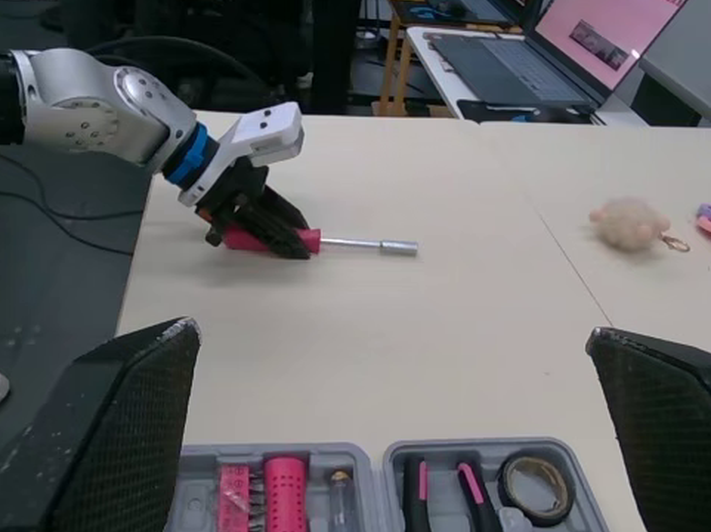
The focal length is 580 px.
The camera is separated from pixel (660,516) by eight centimetres.
Between pixel (408,447) and pixel (213,319), the one closer to the camera is pixel (408,447).
From the camera, pixel (216,253) is more distant than pixel (419,461) by seventeen centimetres.
Looking at pixel (271,285) and pixel (478,430), the one further back is pixel (271,285).
distance from pixel (271,285) to pixel (213,319) is roughly six centimetres
